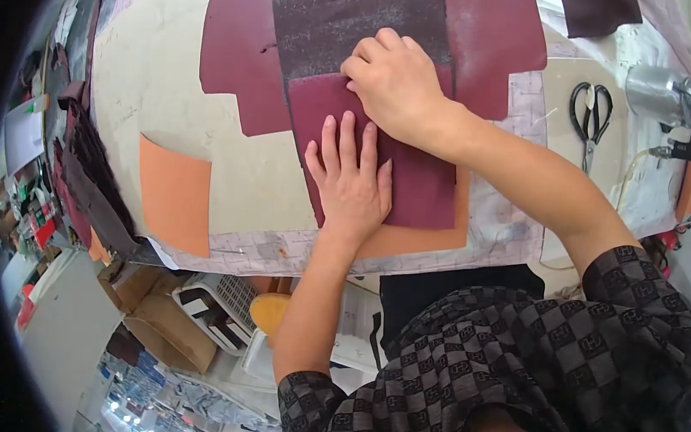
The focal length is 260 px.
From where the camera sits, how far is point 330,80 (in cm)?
30.8

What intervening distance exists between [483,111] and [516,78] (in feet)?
0.24

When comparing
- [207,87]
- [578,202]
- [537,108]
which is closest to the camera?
[578,202]

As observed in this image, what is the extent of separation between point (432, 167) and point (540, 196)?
0.540 feet

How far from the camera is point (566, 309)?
0.582 ft

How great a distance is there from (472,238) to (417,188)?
5.75 inches

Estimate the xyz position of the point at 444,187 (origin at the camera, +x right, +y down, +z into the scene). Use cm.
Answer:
(14.1, -4.1, 35.1)

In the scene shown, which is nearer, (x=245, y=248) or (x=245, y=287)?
(x=245, y=248)

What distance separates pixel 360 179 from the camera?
13.49 inches

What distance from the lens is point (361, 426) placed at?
8.12 inches

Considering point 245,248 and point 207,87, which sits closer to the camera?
point 207,87

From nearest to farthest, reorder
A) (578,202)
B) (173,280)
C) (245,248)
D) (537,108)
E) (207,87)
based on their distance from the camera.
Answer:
(578,202) < (537,108) < (207,87) < (245,248) < (173,280)

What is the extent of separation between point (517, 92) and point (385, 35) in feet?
0.68

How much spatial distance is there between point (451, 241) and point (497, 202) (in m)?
0.10

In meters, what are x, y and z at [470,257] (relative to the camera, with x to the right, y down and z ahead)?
(0.223, 0.077, 0.425)

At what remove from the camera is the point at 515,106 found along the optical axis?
0.946ft

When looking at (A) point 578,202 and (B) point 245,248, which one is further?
(B) point 245,248

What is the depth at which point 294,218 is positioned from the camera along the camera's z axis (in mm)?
426

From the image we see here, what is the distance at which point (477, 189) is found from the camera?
0.37 m

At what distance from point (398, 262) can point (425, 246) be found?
0.06m

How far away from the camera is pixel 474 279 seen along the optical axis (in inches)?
18.96

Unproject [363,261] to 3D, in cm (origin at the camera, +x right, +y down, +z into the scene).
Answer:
(3.2, 8.1, 45.8)

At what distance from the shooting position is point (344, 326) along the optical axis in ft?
3.93
